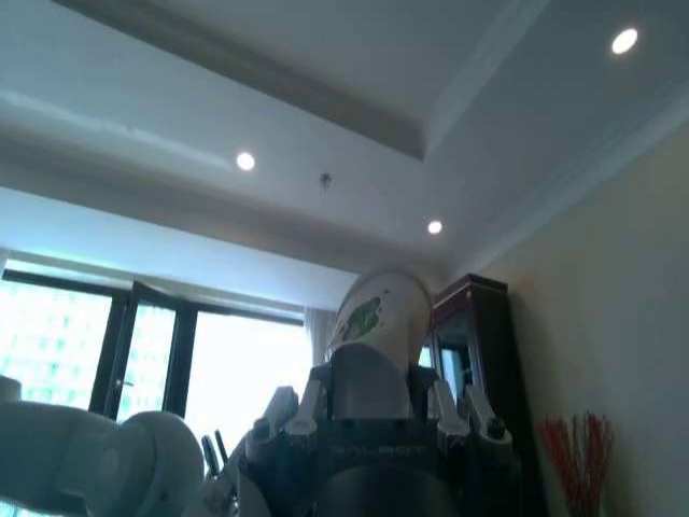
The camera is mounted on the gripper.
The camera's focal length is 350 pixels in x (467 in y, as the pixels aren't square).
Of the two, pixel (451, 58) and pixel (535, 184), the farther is pixel (535, 184).
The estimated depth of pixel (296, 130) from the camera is 2.20m.
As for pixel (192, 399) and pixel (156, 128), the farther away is pixel (192, 399).
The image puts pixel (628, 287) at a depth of 2.08m.
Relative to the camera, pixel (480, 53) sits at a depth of 1.95m.
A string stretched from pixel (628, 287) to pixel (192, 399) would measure 3.58m.
